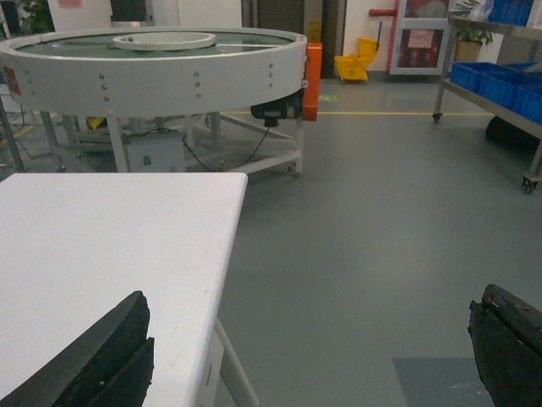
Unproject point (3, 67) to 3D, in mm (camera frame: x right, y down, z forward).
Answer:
(-1199, -610, 1807)

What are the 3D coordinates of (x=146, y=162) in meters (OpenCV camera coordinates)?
(-0.564, -0.187, 1.805)

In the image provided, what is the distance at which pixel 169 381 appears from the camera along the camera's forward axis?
0.36 m

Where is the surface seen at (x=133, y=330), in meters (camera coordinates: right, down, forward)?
(-0.031, 0.029, 0.089)

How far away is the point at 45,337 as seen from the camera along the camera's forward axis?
1.377ft

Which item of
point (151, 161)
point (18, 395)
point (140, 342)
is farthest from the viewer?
point (151, 161)

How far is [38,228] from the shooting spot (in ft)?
2.04

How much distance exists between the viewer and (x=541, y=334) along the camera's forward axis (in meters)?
0.08

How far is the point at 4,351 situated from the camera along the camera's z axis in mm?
405

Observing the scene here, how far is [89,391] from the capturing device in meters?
0.07

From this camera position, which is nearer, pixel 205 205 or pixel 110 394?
pixel 110 394

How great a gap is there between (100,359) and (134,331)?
0.55 inches

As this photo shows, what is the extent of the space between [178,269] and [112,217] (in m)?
0.20

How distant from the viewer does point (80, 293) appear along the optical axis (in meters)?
0.48

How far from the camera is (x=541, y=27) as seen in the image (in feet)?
8.26

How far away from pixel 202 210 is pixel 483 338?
585 millimetres

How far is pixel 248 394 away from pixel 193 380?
28.08 inches

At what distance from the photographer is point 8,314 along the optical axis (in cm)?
45.3

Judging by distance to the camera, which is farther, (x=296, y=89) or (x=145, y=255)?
(x=296, y=89)

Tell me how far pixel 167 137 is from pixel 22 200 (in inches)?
44.87

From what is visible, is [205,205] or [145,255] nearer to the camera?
[145,255]

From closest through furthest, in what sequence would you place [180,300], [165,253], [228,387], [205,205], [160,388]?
[160,388], [180,300], [165,253], [205,205], [228,387]

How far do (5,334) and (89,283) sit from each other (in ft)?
0.33
